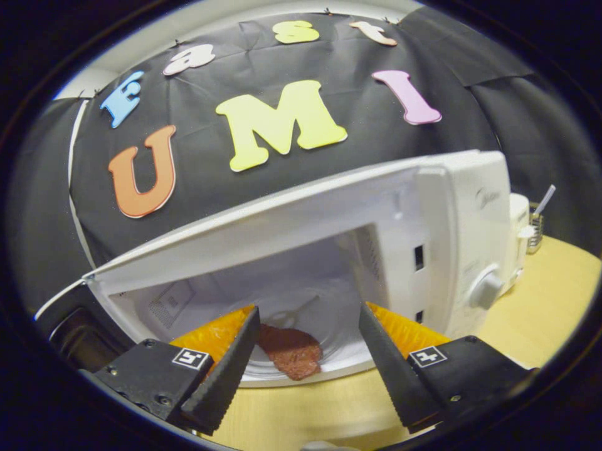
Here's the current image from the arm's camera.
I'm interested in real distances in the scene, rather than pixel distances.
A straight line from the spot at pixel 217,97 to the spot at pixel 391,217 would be 27.1 in long.
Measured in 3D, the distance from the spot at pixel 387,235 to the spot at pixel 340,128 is 21.4 in.
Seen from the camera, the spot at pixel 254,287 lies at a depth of 15.3 in.
